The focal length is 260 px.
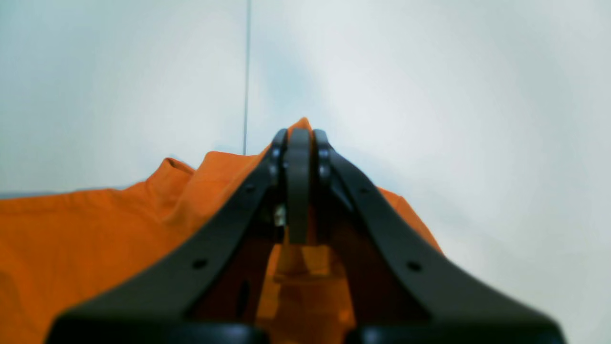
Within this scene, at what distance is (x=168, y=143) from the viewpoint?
185 millimetres

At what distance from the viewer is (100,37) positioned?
0.20 m

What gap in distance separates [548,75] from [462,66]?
0.05 meters

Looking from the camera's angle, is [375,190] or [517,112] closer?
[375,190]

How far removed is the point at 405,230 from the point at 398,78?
124 millimetres

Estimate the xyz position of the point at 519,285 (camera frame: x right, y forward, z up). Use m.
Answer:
(0.115, 0.139, -0.061)

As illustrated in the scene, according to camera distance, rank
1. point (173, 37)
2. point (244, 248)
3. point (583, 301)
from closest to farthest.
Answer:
point (244, 248)
point (583, 301)
point (173, 37)

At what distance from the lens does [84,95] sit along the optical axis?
201mm

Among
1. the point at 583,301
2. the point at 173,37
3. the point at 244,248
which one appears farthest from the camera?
the point at 173,37

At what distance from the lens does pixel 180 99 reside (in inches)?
7.37

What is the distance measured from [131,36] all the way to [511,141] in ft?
0.89

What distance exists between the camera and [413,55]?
0.16 meters

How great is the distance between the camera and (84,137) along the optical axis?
197mm

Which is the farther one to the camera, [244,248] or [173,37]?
[173,37]

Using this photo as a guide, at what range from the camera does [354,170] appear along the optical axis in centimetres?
9.4

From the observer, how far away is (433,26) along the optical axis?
0.16 metres

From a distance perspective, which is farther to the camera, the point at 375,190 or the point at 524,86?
the point at 524,86

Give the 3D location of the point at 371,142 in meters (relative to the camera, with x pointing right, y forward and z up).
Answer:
(0.040, 0.162, 0.019)

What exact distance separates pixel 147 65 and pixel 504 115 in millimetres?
243

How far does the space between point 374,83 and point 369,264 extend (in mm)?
128

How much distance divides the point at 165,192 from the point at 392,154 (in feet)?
0.46

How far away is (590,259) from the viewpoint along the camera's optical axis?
13.5 centimetres

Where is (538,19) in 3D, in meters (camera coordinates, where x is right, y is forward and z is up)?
(0.138, 0.153, 0.091)
